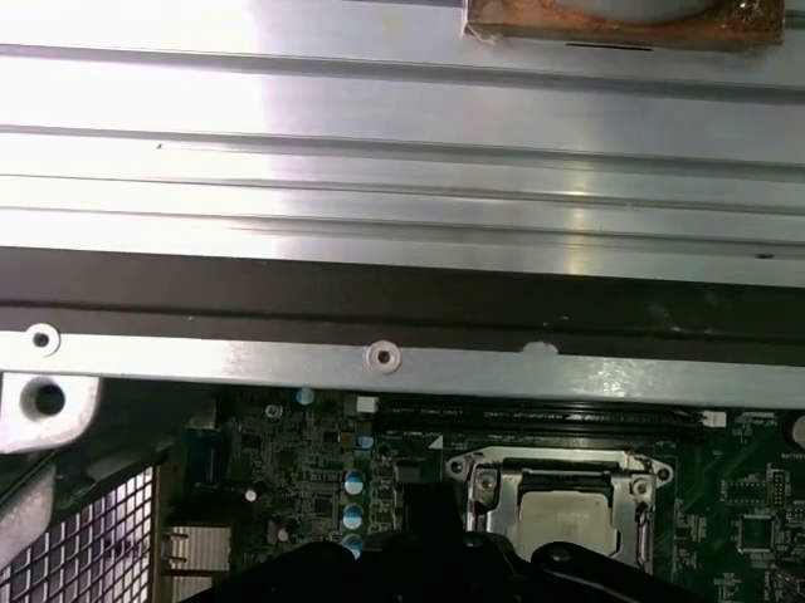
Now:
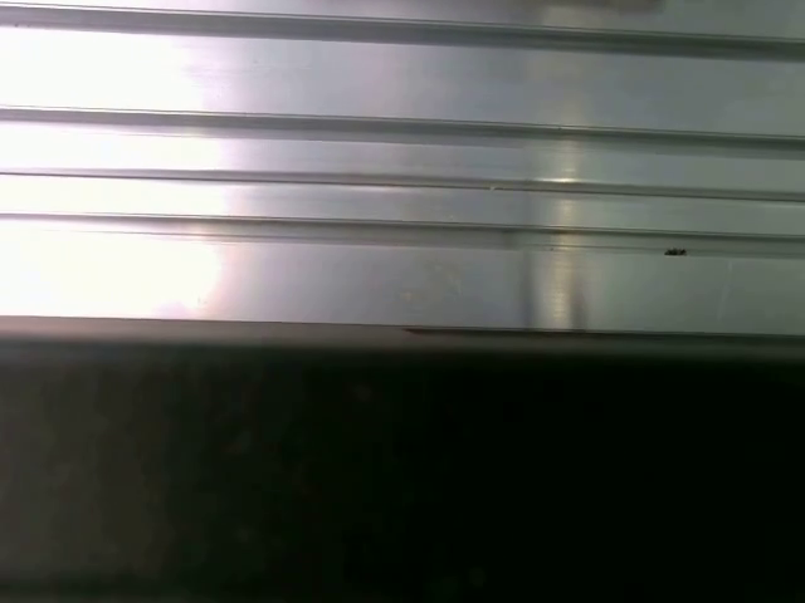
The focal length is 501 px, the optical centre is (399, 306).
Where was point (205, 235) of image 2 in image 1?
[405, 236]
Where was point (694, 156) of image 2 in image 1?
[783, 182]
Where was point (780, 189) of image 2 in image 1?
out of view
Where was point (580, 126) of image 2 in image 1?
[697, 157]
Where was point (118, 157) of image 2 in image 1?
[342, 174]
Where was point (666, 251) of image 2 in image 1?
[756, 255]
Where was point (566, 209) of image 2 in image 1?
[682, 221]
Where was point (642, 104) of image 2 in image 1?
[745, 141]
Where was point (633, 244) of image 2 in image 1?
[731, 249]
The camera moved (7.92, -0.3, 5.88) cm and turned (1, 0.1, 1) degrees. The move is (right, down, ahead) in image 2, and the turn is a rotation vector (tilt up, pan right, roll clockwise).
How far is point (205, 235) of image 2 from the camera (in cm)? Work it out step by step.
In image 1: (405, 236)
Lens distortion: small
Without the rotation = (405, 236) rotated by (-1, -0.1, -1) degrees = (403, 245)
Parallax in x = 403 - 205 = 198 px
Pixels from centre = 403 - 399 = 4 px
Depth = (focal length × move right - pixels from centre × move ahead) / parallax = (501 × 7.92 - 4 × 5.88) / 198 = (3967.92 - 23.52) / 198 = 3944.4 / 198 = 19.9 cm
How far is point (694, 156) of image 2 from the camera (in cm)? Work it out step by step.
In image 1: (783, 182)
Lens distortion: small
Without the rotation = (783, 182) rotated by (-1, -0.1, -1) degrees = (778, 185)
Parallax in x = 778 - 694 = 84 px
Pixels from centre = 778 - 399 = 379 px
Depth = (focal length × move right - pixels from centre × move ahead) / parallax = (501 × 7.92 - 379 × 5.88) / 84 = (3967.92 - 2228.52) / 84 = 1739.4 / 84 = 20.7 cm
